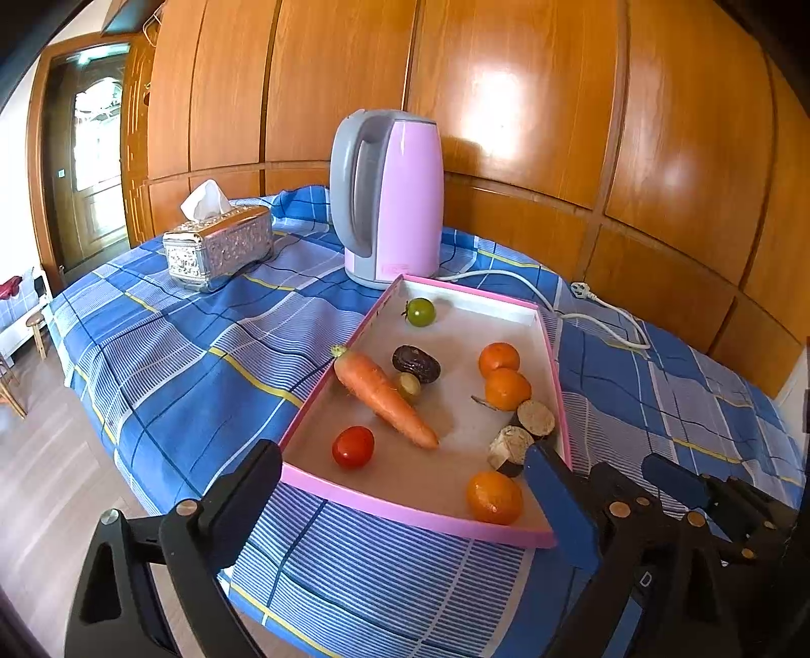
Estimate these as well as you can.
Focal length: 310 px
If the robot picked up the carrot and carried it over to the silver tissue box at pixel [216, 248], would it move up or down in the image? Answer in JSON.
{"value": "up"}
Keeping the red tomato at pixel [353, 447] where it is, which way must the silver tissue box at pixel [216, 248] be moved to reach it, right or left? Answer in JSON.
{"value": "right"}
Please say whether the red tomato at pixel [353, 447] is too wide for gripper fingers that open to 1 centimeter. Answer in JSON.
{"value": true}
